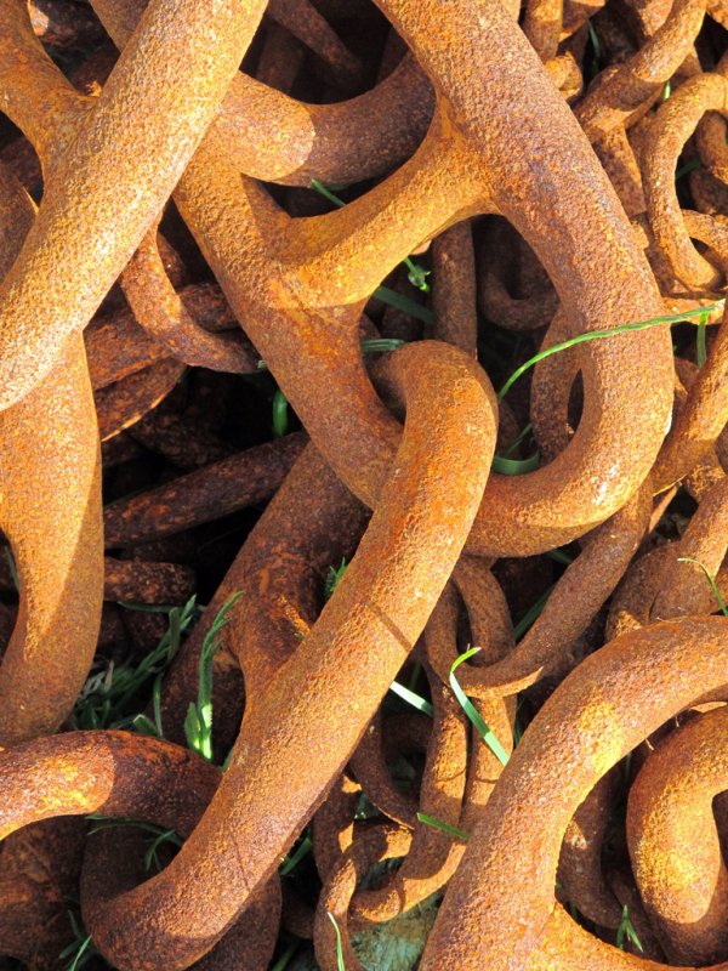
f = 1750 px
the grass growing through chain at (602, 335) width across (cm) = 0.3
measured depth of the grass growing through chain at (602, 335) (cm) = 72.9
